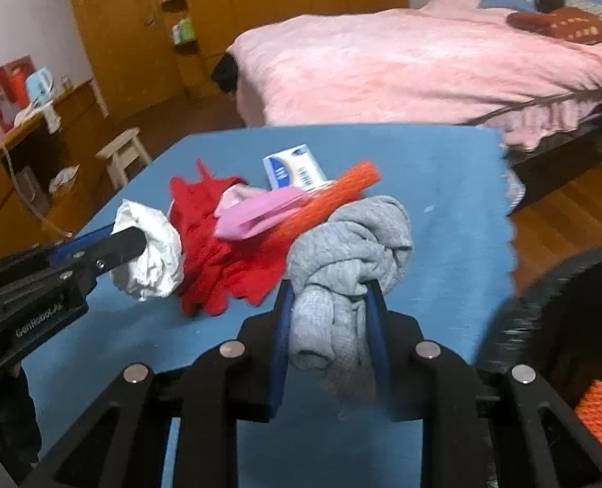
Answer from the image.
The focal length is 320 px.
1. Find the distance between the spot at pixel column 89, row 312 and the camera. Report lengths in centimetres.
About 30.5 cm.
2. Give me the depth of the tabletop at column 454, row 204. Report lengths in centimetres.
Looks like 30.4 cm.
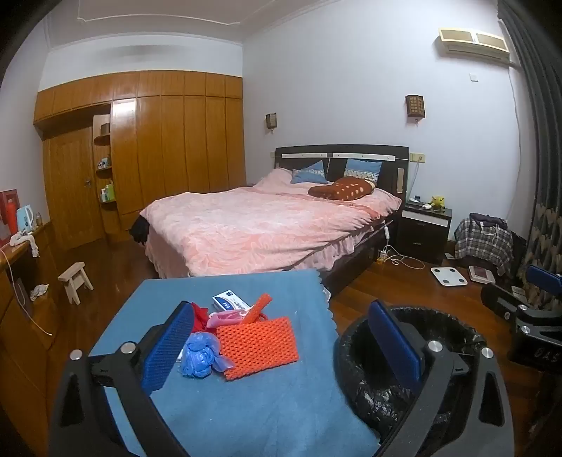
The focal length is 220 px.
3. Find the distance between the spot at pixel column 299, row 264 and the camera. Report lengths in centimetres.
About 101.6 cm.
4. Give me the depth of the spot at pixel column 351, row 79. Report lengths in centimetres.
Looks like 192.2 cm.
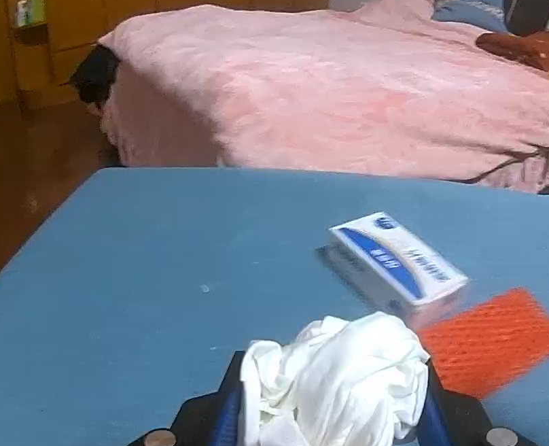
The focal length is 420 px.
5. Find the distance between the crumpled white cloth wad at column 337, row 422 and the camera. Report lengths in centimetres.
About 7.9 cm.
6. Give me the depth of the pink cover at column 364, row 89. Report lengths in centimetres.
Looks like 68.6 cm.
